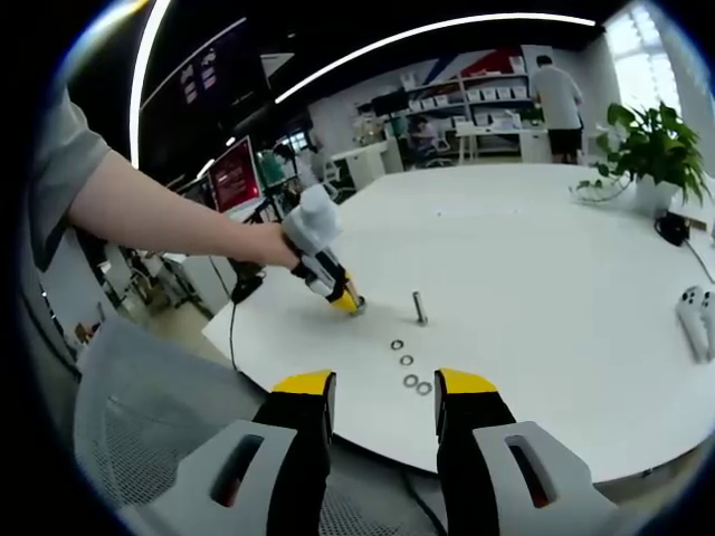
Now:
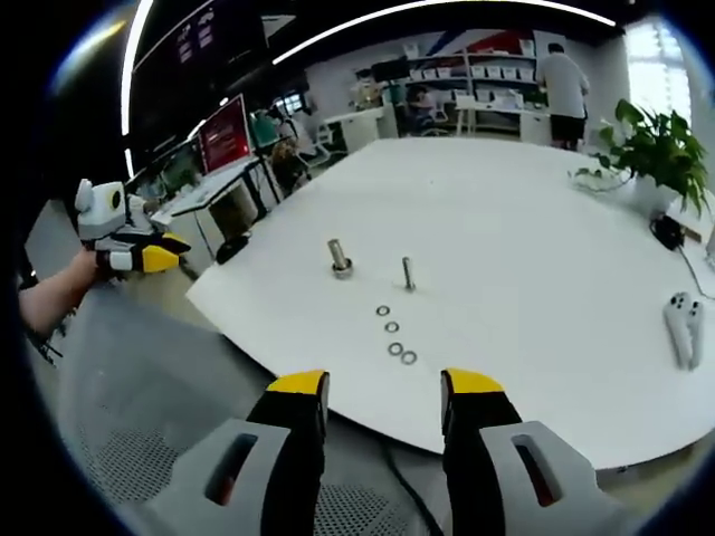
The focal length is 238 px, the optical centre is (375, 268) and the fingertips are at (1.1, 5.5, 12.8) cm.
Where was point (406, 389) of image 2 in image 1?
[421, 418]
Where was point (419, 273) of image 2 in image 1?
[429, 304]
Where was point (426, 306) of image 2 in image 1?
[439, 337]
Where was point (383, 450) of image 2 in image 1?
[403, 478]
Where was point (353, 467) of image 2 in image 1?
[370, 493]
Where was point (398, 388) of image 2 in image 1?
[413, 418]
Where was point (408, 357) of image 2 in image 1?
[423, 388]
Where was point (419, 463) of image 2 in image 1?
[437, 488]
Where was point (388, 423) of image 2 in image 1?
[405, 452]
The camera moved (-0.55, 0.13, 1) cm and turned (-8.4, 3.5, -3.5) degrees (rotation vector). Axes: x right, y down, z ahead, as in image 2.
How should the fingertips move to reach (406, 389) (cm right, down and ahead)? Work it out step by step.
Match in image 1: (421, 418)
Lens distortion: too large to triangulate
Estimated depth ≈ 23.6 cm
Right of the camera ≈ 3.4 cm
Down from the camera ≈ 13.4 cm
Offset = (right, down, depth) − fingertips = (3.4, 13.4, 23.6) − (1.1, 5.5, 12.8) = (2.3, 7.9, 10.8) cm
Between the fingers? no
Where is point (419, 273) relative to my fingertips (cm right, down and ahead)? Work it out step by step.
Match in image 1: (429, 304)
Lens distortion: small
With the camera's turn undone = (429, 304) rotated by (8.4, -3.5, 3.5) degrees = (412, 271)
Shift in x = 412 − 419 = -7 px, too small to triangulate
Estimated depth ≈ 36.7 cm
Right of the camera = (x − centre x) × depth / focal length = (419 − 375) × 36.7 / 238 = 6.8 cm
Down from the camera = (y − centre y) × depth / focal length = (273 − 268) × 36.7 / 238 = 0.8 cm
Offset = (right, down, depth) − fingertips = (6.8, 0.8, 36.7) − (1.1, 5.5, 12.8) = (5.7, -4.7, 23.9) cm
Between the fingers? no
